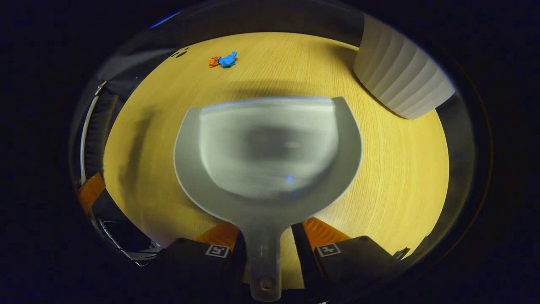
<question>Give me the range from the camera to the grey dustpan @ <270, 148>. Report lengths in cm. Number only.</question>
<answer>15.1</answer>
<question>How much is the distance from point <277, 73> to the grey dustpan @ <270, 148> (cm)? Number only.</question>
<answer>15.3</answer>
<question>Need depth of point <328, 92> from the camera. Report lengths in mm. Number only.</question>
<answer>167</answer>
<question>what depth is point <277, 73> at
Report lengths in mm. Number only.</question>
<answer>189</answer>
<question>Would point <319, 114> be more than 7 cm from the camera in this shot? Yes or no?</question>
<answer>yes</answer>
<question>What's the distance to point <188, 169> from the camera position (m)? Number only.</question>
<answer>0.132</answer>
